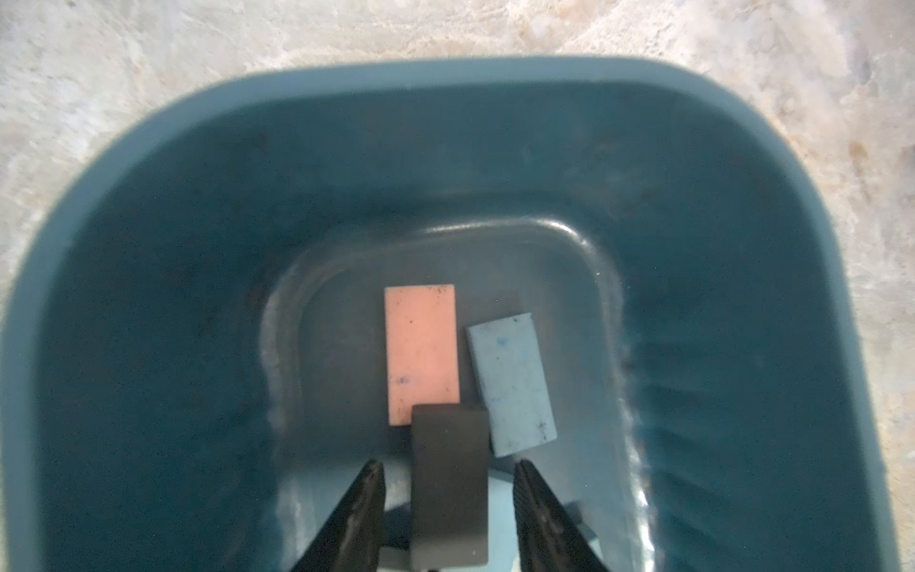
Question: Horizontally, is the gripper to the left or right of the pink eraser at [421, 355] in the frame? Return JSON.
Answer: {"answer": "right"}

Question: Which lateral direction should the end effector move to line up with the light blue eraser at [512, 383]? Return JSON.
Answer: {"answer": "right"}

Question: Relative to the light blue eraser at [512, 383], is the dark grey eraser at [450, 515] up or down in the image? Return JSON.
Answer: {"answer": "down"}

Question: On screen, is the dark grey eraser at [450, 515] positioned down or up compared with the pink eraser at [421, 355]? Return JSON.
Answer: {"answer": "down"}

